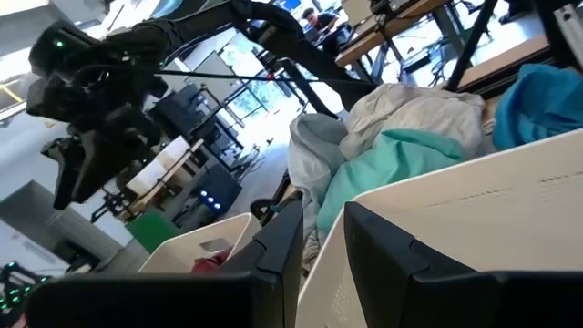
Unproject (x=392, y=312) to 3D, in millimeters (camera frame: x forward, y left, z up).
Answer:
(68, -23, -34)

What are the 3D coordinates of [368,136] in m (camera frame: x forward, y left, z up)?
(0.516, -0.130, 0.053)

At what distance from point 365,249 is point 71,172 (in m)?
0.38

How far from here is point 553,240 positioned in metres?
0.20

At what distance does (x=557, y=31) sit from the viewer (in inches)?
20.55

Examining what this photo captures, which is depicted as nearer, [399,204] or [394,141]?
[399,204]

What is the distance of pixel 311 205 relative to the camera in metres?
0.53

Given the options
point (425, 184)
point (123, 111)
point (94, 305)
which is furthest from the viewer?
point (123, 111)

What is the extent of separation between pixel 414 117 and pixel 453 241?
0.30 metres

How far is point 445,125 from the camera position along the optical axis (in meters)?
0.47

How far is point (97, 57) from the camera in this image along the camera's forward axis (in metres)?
0.38

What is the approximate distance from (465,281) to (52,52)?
471 mm

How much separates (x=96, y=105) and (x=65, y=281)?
1.270ft

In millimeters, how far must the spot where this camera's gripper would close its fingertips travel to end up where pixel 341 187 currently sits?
367

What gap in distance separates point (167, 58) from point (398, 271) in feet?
1.56

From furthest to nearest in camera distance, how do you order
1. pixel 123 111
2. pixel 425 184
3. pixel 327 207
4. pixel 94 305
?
pixel 327 207 → pixel 123 111 → pixel 425 184 → pixel 94 305

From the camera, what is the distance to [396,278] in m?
0.07

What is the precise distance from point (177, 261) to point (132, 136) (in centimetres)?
30.8

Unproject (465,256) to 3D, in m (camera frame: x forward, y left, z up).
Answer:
(0.239, -0.140, -0.074)

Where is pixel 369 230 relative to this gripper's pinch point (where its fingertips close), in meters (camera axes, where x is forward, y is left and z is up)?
(-0.028, -0.011, 0.001)

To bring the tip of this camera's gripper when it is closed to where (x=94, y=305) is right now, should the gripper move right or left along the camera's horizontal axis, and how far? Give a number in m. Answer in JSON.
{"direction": "left", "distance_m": 0.034}

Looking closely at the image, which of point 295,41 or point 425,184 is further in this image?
point 295,41

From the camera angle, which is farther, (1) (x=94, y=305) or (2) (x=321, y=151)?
(2) (x=321, y=151)

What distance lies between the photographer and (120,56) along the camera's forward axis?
398mm

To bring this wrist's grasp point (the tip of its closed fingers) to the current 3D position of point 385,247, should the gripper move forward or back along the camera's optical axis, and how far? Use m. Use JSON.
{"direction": "back", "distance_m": 0.038}

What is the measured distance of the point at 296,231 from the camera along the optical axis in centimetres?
8.4

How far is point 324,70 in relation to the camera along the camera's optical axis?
2.116 feet
